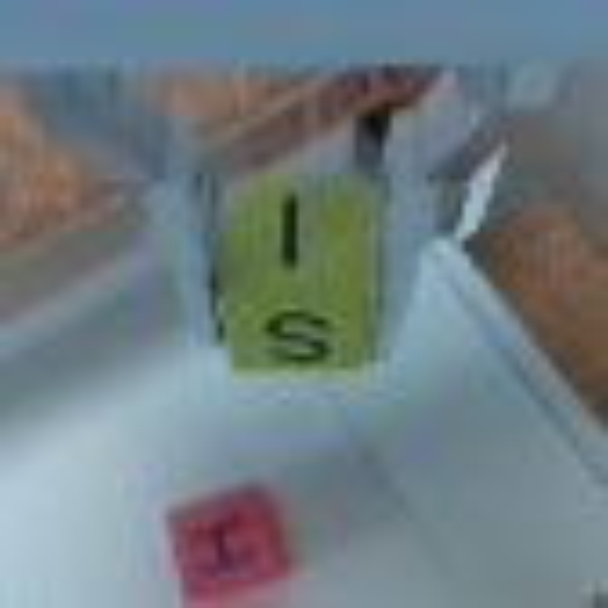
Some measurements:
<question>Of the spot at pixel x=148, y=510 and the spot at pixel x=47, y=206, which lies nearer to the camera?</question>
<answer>the spot at pixel x=47, y=206</answer>
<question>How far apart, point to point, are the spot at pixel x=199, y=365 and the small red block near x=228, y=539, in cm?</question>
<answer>8.3 cm</answer>
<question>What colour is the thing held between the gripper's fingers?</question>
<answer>It is yellowish green.</answer>
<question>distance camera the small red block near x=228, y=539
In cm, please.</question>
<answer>27.4 cm</answer>
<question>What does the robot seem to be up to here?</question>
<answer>Picking up or placing lettered blocks</answer>
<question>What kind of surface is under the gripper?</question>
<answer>A smooth, pale whitish surface</answer>
